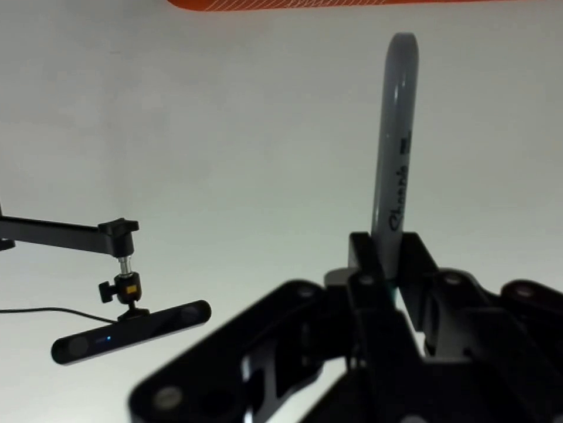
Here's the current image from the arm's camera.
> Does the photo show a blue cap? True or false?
False.
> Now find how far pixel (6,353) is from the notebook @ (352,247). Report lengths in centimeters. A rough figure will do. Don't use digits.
No notebook visible.
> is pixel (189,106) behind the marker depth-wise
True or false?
True.
